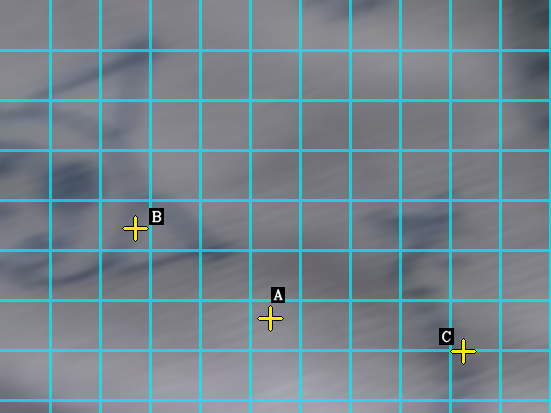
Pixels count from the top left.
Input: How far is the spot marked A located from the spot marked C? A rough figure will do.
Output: 2cm or so.
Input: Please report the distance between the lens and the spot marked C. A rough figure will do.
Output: That's 8cm.
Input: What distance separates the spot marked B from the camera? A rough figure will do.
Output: The spot marked B sits about 8cm away.
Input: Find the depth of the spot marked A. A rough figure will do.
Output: I'd estimate 8cm.
